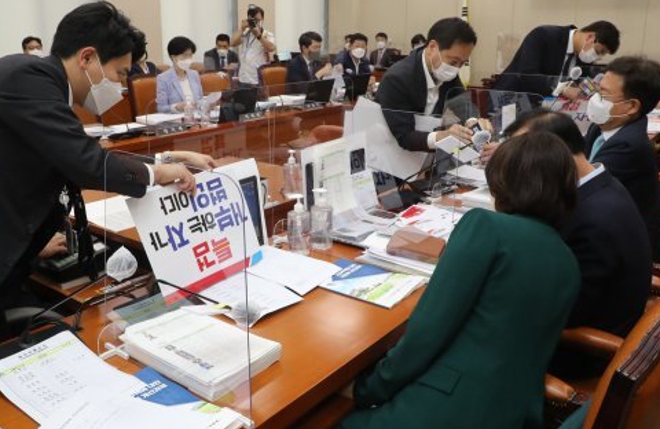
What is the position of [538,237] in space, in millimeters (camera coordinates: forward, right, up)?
(1244, 420, -45)

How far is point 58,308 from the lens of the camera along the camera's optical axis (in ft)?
5.45

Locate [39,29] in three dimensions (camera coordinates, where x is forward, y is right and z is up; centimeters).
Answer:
(676, -327, 208)

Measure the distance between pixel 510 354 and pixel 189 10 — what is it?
8.02 m

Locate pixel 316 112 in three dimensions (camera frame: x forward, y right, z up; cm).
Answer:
(257, -6, 43)

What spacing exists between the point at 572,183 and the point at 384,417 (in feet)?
2.15

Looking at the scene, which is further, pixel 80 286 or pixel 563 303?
pixel 80 286

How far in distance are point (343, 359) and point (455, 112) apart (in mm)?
1731

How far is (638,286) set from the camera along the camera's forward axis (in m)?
1.69

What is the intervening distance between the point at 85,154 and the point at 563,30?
3.83 meters

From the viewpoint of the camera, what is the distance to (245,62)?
24.4 ft

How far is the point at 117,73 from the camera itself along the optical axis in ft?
5.63

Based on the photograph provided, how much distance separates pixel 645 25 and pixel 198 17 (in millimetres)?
5953

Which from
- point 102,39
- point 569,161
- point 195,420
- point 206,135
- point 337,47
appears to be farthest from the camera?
point 337,47

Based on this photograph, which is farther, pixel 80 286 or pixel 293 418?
pixel 80 286

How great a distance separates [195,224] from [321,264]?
1.57 feet

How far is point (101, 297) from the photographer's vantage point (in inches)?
62.5

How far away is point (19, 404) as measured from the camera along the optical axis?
1169 mm

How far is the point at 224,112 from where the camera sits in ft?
12.6

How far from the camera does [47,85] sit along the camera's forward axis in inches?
59.6

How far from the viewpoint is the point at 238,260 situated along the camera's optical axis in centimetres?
167

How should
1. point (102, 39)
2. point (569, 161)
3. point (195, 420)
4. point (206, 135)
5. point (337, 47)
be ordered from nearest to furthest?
1. point (195, 420)
2. point (569, 161)
3. point (102, 39)
4. point (206, 135)
5. point (337, 47)
